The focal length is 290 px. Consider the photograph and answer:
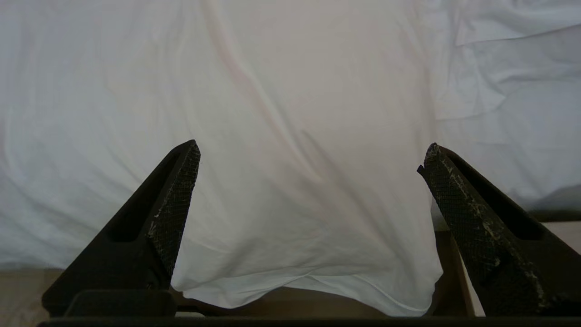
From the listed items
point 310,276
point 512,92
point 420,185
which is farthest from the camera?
point 310,276

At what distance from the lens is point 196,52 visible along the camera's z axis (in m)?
0.384

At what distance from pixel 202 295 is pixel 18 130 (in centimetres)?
34.9

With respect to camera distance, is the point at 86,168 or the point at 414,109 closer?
the point at 414,109

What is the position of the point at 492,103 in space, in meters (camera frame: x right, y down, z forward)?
(0.260, -0.080, 0.379)

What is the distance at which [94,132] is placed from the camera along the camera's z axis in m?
0.390

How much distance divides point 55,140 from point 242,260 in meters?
0.301

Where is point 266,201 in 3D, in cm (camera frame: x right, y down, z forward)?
(-2.9, 4.1, 33.4)

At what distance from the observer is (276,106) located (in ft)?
1.104

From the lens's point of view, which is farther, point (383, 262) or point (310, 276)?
point (310, 276)

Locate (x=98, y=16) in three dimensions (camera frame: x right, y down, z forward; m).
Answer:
(-0.316, -0.242, 0.475)

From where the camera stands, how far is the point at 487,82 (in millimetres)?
376

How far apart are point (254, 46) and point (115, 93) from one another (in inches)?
8.12

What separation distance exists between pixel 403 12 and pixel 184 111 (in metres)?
0.301

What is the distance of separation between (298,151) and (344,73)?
107 mm

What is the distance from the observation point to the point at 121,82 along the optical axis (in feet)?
1.345

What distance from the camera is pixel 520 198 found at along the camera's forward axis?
0.396 metres

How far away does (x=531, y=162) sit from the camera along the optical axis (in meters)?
0.379

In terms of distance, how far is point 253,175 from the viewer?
1.091ft

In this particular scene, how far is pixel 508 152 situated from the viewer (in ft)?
1.245

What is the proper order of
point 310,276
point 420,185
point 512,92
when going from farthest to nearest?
point 310,276
point 512,92
point 420,185

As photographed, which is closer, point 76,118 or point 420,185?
point 420,185

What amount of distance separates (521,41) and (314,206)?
322 millimetres
